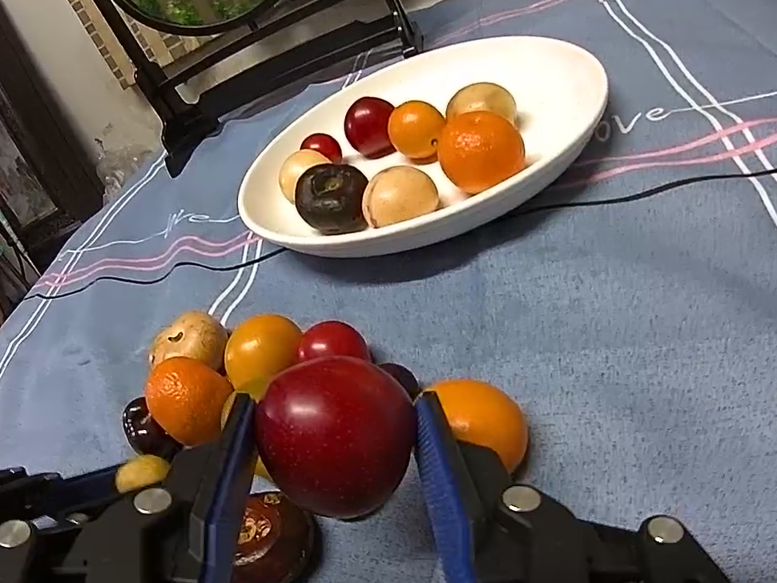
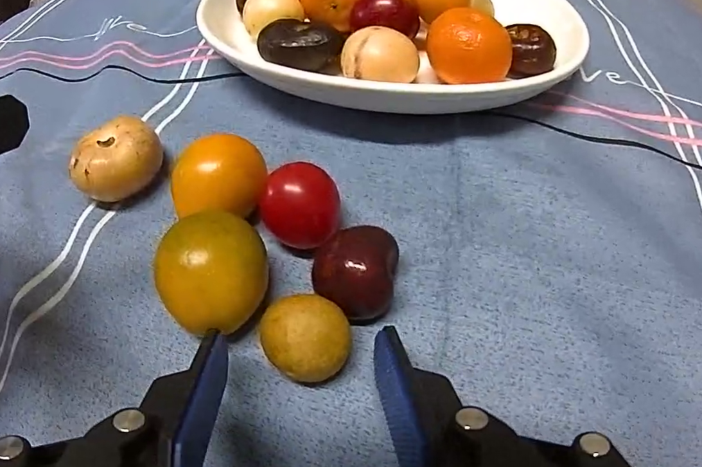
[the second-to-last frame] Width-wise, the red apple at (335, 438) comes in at 4 cm.
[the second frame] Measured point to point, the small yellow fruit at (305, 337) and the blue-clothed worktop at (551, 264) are 10 cm apart.
